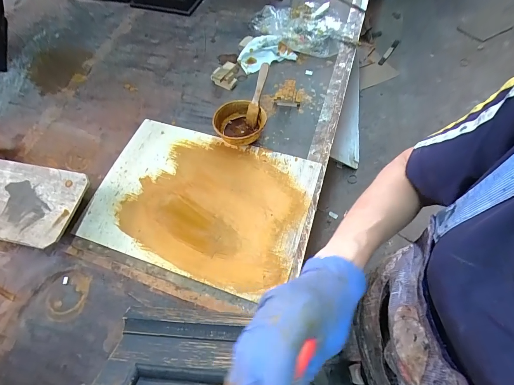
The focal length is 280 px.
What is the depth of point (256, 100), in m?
0.622
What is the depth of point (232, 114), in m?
0.624
